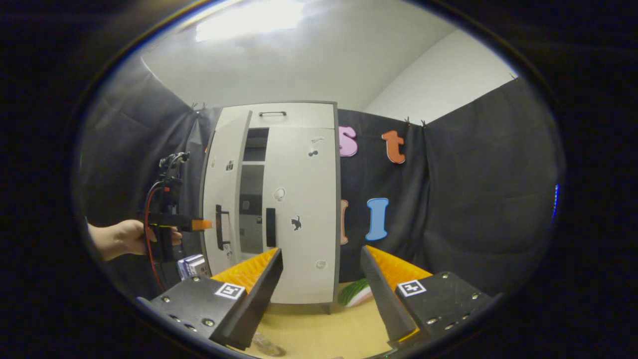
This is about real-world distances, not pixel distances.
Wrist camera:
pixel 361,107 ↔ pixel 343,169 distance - 225.1 cm.
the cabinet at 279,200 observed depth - 52.5 cm.
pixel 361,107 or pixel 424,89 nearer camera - Pixel 424,89.
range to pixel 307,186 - 54.5 cm.
